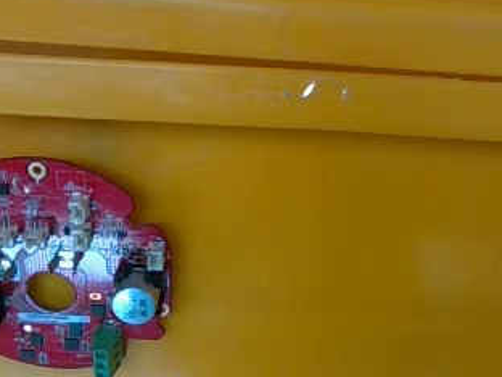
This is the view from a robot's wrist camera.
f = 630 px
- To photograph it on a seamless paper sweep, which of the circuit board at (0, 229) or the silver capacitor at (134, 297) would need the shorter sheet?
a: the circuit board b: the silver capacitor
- b
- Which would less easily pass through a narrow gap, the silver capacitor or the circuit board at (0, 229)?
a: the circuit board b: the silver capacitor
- a
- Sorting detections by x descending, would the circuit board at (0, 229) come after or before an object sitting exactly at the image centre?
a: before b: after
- b
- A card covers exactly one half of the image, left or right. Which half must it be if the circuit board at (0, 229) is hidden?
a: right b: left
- b
